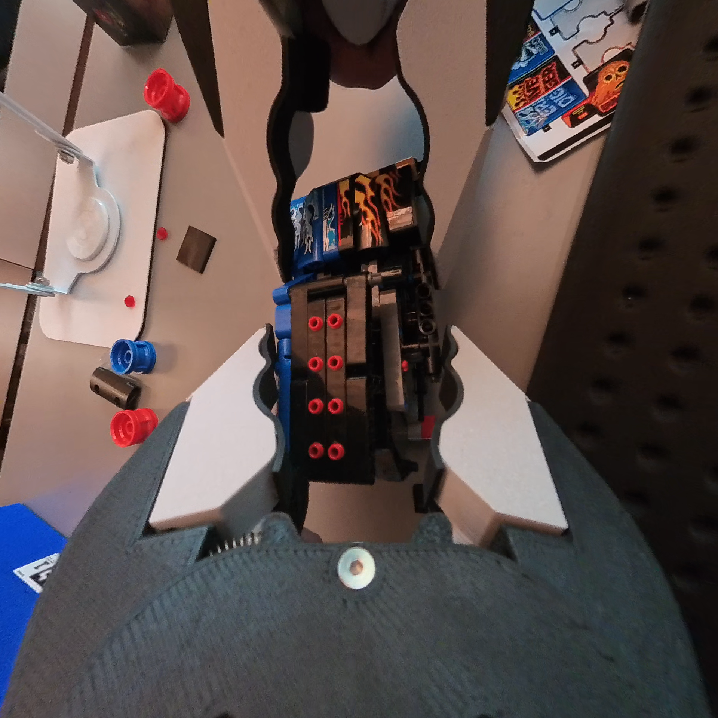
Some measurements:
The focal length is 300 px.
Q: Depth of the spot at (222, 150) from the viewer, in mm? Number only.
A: 254
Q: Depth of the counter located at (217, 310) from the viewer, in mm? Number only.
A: 248
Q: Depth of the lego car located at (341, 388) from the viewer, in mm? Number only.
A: 112
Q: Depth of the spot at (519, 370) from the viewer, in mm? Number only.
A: 168
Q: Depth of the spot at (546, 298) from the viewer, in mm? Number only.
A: 164
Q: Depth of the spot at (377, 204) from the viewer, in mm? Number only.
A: 134
